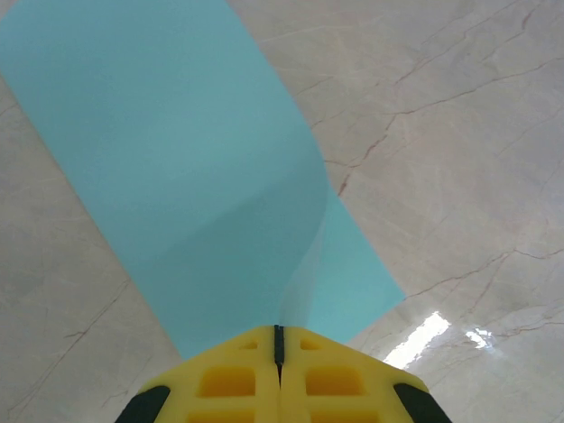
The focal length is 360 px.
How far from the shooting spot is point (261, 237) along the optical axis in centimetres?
15.5

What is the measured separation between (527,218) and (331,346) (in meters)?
0.149

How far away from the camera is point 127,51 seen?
0.522 ft

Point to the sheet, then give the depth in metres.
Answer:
(192, 149), 0.157 metres

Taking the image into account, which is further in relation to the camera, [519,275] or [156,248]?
[519,275]

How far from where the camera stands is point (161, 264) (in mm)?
148

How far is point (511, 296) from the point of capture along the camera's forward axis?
6.57 inches

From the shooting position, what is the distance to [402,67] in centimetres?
17.7

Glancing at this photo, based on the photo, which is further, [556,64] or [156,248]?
[556,64]

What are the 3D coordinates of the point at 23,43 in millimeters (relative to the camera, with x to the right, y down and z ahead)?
(-114, -74, 154)

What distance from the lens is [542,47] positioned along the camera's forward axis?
7.46 inches

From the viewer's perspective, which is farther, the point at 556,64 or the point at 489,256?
the point at 556,64

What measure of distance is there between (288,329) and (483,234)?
0.128m

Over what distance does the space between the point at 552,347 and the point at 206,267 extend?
165mm

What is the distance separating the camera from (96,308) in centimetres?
14.2

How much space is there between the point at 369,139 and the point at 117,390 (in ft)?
0.504

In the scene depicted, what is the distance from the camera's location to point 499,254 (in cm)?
16.9

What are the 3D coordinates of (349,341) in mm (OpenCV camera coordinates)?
(29, 57, 154)
